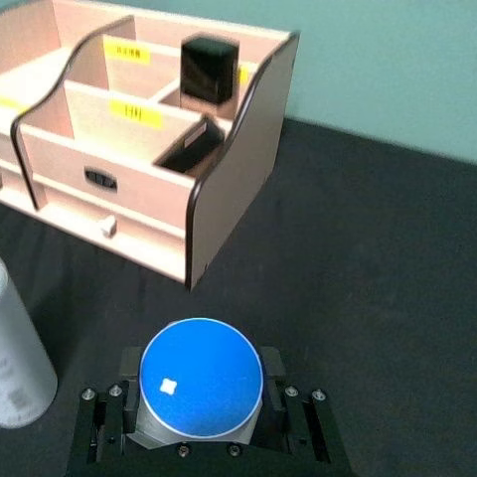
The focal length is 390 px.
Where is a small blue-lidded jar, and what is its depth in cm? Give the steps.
Location: (200, 382)
Opposite edges: (138, 376), (262, 397)
Size in the image = √((262 - 138)² + (397 - 376)²) = 126 px
Real size ≈ 4.7 cm
Depth = focal length · real size / size in the image = 390 · 4.7 / 126 = 14.5 cm
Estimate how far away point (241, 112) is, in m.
0.272
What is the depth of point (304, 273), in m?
0.319
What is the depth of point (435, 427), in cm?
23.3
